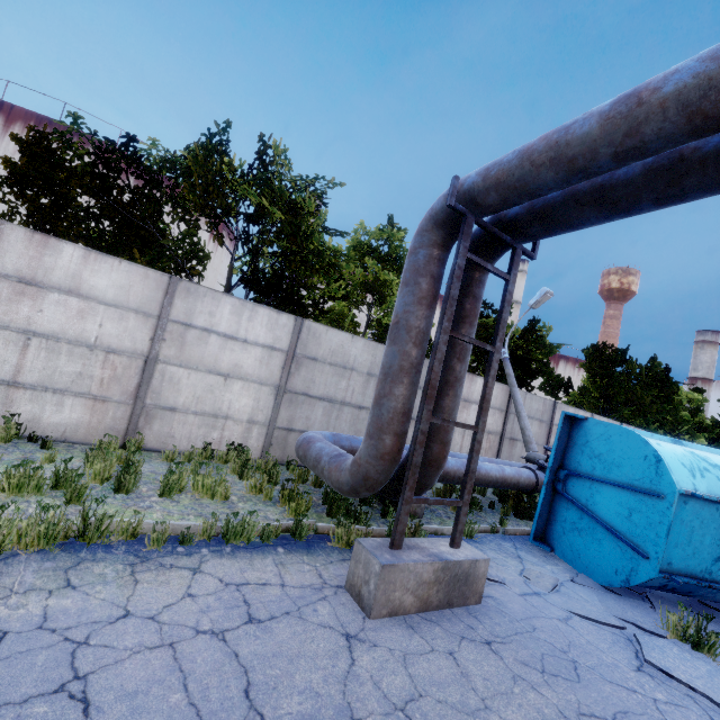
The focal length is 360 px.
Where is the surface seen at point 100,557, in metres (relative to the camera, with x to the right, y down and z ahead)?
(-2.71, 2.06, 3.76)

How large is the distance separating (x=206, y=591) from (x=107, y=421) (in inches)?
204

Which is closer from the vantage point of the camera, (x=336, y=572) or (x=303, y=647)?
(x=303, y=647)

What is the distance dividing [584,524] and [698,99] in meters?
6.69

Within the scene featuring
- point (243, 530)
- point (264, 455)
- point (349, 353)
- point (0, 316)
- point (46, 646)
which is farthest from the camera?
point (349, 353)

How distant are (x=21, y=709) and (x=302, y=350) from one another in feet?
24.2

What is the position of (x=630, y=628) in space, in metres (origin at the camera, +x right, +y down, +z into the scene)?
(3.75, 3.72, 4.99)

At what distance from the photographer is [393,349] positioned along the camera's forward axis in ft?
16.0

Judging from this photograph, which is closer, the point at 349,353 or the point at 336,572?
the point at 336,572

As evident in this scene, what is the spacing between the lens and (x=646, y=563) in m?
5.62

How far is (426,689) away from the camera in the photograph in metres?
3.05

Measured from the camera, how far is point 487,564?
4.67 meters

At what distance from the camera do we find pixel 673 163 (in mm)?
3320

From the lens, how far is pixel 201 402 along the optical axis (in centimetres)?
812

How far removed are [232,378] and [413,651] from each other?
6.52 metres

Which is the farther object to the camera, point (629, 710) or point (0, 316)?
point (0, 316)

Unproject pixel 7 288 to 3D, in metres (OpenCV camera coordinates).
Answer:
(-6.28, -1.27, 6.41)

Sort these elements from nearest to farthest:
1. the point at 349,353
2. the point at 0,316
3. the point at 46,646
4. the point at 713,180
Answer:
the point at 46,646 → the point at 713,180 → the point at 0,316 → the point at 349,353

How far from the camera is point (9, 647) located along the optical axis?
2529 mm

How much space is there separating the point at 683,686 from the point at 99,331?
1014cm

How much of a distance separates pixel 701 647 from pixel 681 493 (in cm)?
196

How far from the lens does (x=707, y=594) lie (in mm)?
5816

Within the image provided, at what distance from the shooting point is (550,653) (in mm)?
3980
